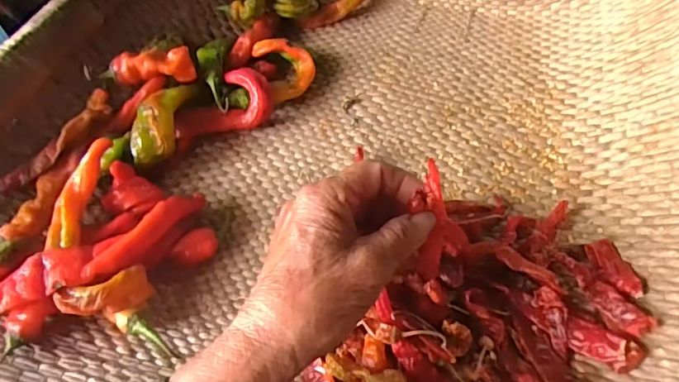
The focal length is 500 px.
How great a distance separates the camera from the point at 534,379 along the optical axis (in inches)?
12.62

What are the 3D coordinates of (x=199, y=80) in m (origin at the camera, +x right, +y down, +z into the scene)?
(-0.133, -0.105, 0.474)

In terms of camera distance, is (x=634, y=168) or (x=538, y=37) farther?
(x=538, y=37)

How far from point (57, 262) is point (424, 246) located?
0.805 feet

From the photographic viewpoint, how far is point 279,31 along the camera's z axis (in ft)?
1.854

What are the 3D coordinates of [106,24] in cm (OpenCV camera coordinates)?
(-21.9, -15.6, 46.8)

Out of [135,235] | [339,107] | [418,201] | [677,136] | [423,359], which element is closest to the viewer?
[418,201]

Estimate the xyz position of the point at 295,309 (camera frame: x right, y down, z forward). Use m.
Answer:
(-0.020, 0.052, 0.221)

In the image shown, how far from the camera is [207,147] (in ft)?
1.550

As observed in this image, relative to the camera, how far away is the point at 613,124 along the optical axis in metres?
0.454

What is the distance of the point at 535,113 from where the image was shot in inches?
19.49

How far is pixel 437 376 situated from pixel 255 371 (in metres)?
0.152

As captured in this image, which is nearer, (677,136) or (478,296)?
(478,296)

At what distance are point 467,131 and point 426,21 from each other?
0.624 feet

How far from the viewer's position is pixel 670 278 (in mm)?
348

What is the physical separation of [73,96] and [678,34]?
1.818ft

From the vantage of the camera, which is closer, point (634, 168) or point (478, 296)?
point (478, 296)

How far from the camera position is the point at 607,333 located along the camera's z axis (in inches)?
13.32

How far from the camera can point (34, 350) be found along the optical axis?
33.7 centimetres

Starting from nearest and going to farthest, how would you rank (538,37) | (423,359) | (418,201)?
1. (418,201)
2. (423,359)
3. (538,37)

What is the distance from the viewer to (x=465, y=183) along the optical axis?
0.439 m

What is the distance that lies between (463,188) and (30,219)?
343 millimetres

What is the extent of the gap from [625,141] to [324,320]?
34.8cm
